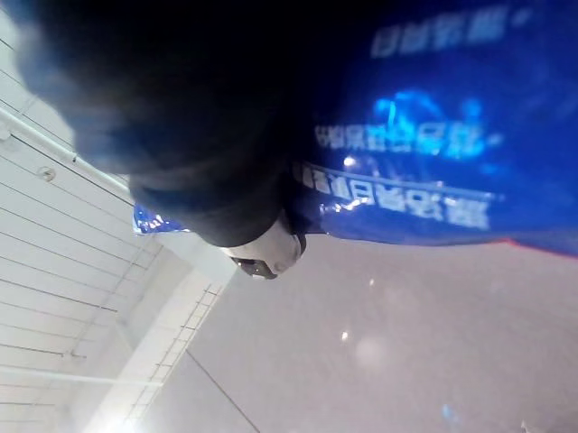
The range from the camera to the spot at (x=366, y=146) is 77 millimetres.
The estimated depth of the spot at (x=136, y=124) from the camera is 53 millimetres.
The spot at (x=249, y=104) appears at a camera distance of 60 millimetres.
The spot at (x=330, y=161) is at a depth of 75 millimetres.
Comparing how far the spot at (x=398, y=106) and the spot at (x=252, y=238) are from the camera, the farther is the spot at (x=252, y=238).
The straight-line distance between the spot at (x=398, y=106) and the spot at (x=252, y=238) is 57 millimetres.
The camera is separated from the spot at (x=448, y=204) by 65 millimetres.
